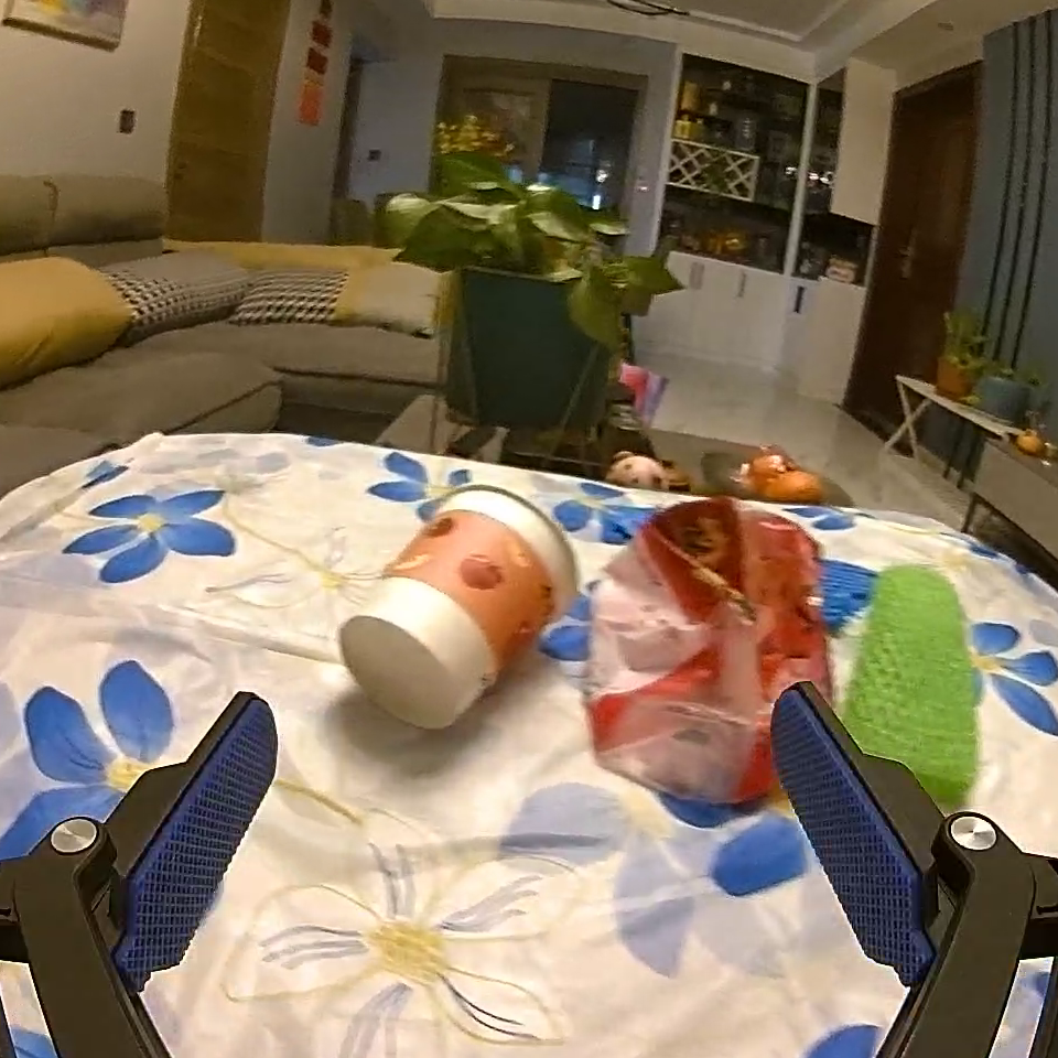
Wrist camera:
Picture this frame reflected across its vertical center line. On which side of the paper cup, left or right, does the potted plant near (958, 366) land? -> left
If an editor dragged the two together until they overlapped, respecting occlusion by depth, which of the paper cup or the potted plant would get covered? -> the potted plant
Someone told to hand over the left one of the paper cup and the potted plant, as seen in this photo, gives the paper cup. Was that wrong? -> no
